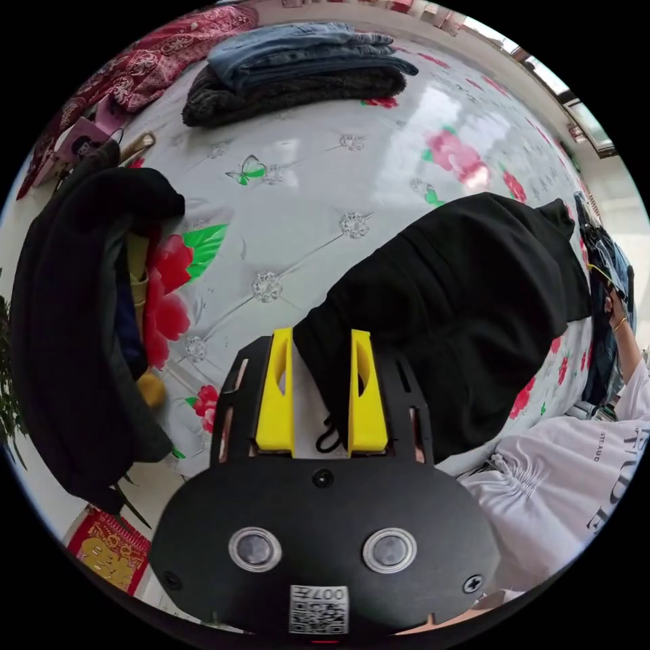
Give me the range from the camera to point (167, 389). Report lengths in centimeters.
25.5 cm
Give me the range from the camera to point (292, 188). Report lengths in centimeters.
23.8 cm
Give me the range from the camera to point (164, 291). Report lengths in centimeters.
23.7 cm
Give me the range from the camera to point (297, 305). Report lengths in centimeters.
25.8 cm
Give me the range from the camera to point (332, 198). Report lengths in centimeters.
24.4 cm
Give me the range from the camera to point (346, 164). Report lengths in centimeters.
23.9 cm
